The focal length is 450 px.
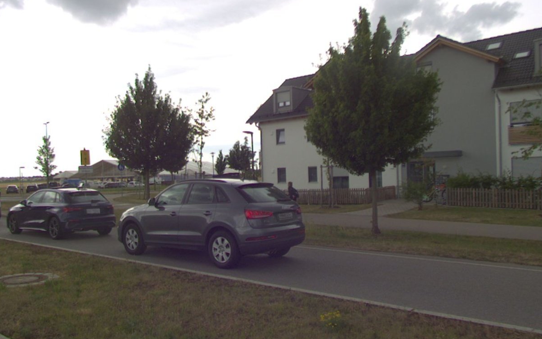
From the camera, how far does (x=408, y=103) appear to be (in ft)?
45.9

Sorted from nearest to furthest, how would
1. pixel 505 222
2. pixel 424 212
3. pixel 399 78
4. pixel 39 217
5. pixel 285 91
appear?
pixel 39 217
pixel 399 78
pixel 505 222
pixel 424 212
pixel 285 91

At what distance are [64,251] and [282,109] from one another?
87.3 feet

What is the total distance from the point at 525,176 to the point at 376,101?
1545 cm

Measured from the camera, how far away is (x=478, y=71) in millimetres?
26481

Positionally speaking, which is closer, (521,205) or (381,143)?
(381,143)

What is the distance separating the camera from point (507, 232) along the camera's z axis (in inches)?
595

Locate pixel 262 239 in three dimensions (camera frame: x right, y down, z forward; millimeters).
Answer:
(-154, 1136, 7494)

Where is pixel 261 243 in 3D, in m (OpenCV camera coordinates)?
(-0.16, 1.19, 7.47)

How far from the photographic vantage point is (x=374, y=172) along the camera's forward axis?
48.9 feet

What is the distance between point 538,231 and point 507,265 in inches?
333

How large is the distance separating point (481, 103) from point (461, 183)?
5.62 metres

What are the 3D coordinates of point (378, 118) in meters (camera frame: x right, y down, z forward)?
(2.98, -1.41, 13.17)

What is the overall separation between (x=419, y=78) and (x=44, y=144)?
1248 inches

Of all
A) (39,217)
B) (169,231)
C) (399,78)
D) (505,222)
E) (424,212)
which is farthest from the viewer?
(424,212)

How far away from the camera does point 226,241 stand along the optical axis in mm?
7609

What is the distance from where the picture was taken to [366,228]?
1701 centimetres

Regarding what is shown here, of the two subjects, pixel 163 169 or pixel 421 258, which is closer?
pixel 421 258

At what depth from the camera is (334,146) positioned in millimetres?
14654

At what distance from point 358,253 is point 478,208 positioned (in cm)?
1517

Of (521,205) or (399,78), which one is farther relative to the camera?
(521,205)

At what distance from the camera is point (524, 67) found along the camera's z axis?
25.9 metres

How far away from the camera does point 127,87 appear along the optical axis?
21887 mm
